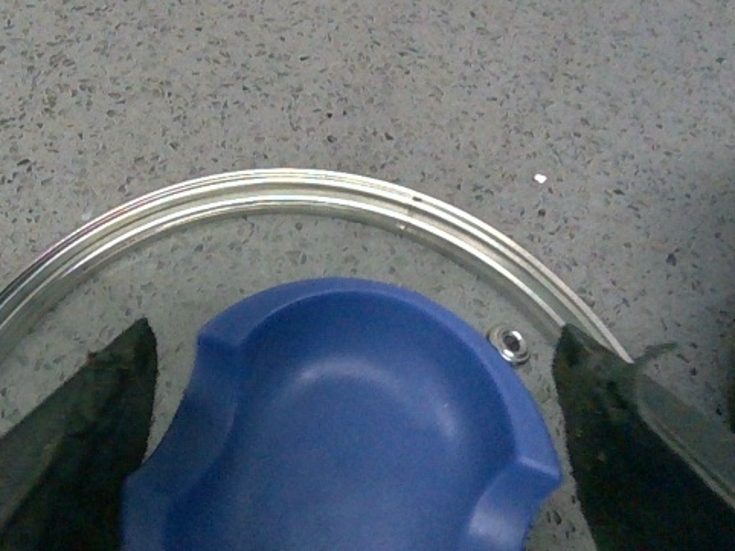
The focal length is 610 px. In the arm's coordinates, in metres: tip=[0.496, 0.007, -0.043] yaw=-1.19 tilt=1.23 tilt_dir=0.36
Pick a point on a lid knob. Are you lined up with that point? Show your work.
Lid knob: at (342, 469)
Going straight down, the gripper lands at: (355, 342)
Error right in the picture ≈ -0.003 m
Error up in the picture ≈ -0.020 m
Picture right, in the arm's axes = (cos(yaw), sin(yaw)) = (cos(-1.19), sin(-1.19)) = (0.372, -0.928)
Picture up, in the arm's axes = (-sin(yaw), cos(yaw)) = (0.928, 0.372)
Move = error right × picture right + error up × picture up = -0.003 × (0.372, -0.928) + (-0.020) × (0.928, 0.372) = (-0.020, -0.005) m
Target = tip + move = (0.496, 0.007) + (-0.020, -0.005) = (0.476, 0.002) m
Distance to move = √((-0.020)² + (-0.005)²) = 0.021 m
Lined up (within 0.02 m)? 0.021 ≥ 0.02, so no
